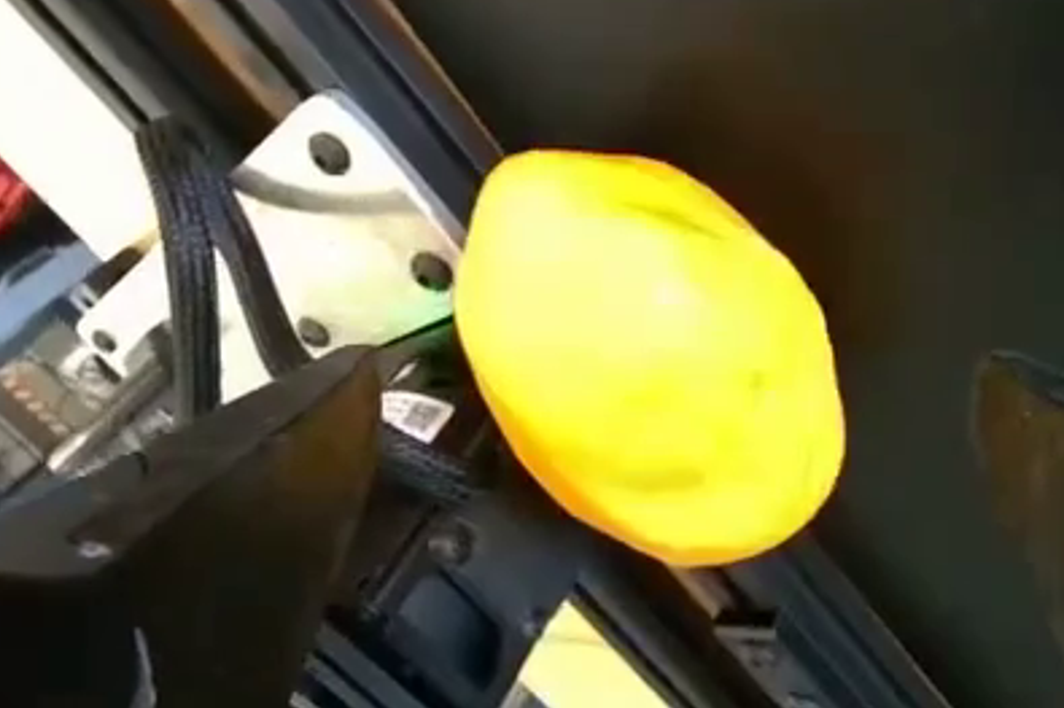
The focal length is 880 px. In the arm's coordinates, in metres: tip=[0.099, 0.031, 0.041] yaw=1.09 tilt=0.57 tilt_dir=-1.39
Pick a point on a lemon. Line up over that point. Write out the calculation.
Lemon: at (642, 319)
Where the gripper would land: (690, 318)
Gap right in the picture ≈ -0.006 m
Gap up in the picture ≈ -0.001 m
Picture right, in the arm's axes = (cos(yaw), sin(yaw)) = (cos(1.09), sin(1.09)) = (0.462, 0.887)
Picture up, in the arm's axes = (-sin(yaw), cos(yaw)) = (-0.887, 0.462)
Move = gap right × picture right + gap up × picture up = -0.006 × (0.462, 0.887) + (-0.001) × (-0.887, 0.462) = (-0.002, -0.006) m
Goal = tip + move = (0.099, 0.031) + (-0.002, -0.006) = (0.097, 0.025) m
Length of the move = √((-0.002)² + (-0.006)²) = 0.006 m
Lined up before moving (within 0.02 m)? 0.006 < 0.02, so yes
